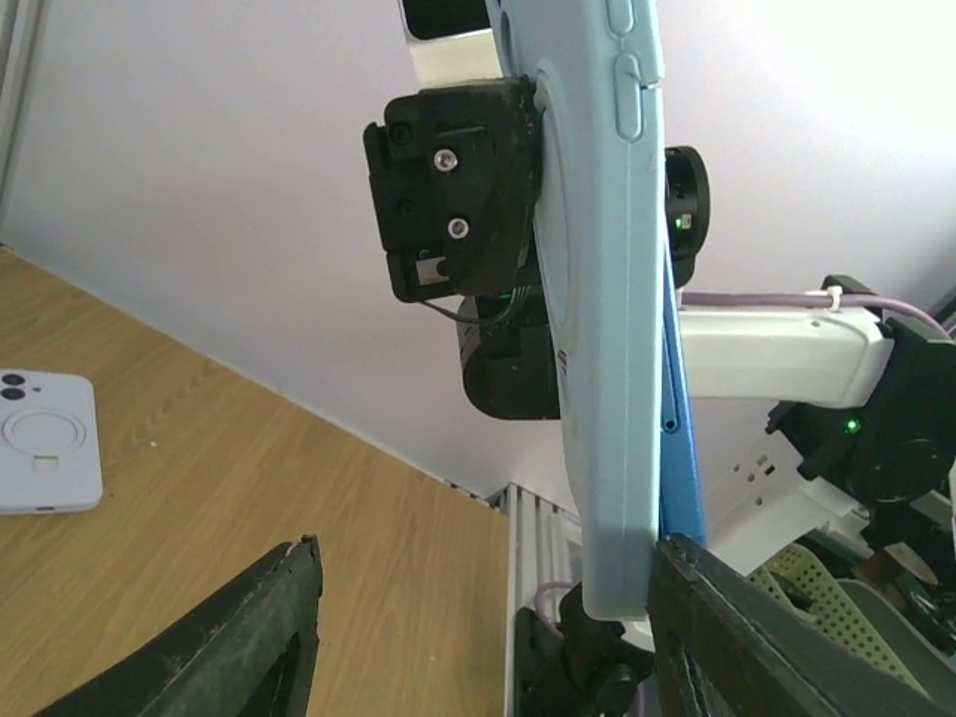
jaw tips to the light blue case at x=589, y=53 forward along the approach axis:
25mm
side shift to align with the light blue case at x=589, y=53:
16mm to the right
Own-frame vertical TCP shift toward the light blue case at x=589, y=53:
Up
